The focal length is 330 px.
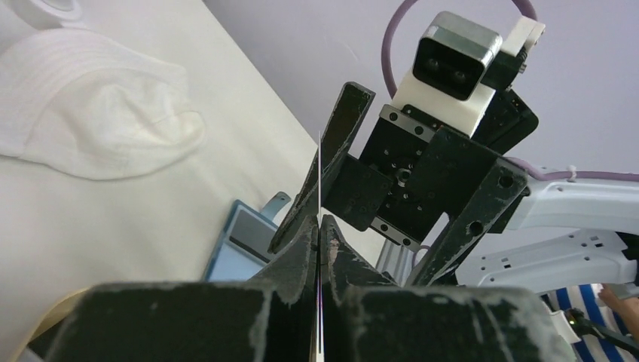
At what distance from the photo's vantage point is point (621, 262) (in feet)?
1.22

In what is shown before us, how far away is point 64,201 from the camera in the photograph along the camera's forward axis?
0.945ft

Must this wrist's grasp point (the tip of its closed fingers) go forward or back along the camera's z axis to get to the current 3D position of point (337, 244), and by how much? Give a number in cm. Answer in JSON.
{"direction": "back", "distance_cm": 4.3}

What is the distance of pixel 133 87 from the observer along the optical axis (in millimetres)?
364

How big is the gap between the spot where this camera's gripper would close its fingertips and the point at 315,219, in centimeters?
1.1

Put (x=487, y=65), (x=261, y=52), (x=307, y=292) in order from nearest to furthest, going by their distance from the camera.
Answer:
(x=307, y=292) < (x=487, y=65) < (x=261, y=52)

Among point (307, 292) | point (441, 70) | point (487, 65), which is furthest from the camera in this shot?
point (441, 70)

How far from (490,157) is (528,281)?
0.30m

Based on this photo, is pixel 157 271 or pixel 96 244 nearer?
pixel 96 244

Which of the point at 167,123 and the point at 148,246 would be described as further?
the point at 167,123

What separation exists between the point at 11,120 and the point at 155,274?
0.18 metres

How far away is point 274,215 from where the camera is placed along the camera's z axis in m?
0.47

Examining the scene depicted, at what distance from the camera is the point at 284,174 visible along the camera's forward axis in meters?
0.56

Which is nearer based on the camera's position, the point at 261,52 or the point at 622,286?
the point at 622,286

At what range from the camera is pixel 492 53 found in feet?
0.59

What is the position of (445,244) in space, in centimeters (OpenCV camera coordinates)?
(7.1, 3.7, 19.1)

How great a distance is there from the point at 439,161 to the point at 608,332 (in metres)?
1.45

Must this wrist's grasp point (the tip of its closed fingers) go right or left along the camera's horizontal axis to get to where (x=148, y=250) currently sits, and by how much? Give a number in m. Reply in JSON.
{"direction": "left", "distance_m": 0.172}

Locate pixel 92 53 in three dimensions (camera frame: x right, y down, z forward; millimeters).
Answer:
(-259, -144, 359)

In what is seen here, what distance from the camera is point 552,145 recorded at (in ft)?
2.09

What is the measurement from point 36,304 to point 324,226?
250 mm

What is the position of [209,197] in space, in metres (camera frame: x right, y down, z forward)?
(-0.146, 0.019, 0.414)

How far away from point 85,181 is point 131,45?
245 mm

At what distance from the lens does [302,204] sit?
20.1 cm

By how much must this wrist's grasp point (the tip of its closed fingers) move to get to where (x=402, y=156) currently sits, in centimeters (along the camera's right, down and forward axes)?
(5.8, -3.7, 8.6)

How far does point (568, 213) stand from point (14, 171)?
20.41 inches

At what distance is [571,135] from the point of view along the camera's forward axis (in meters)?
0.62
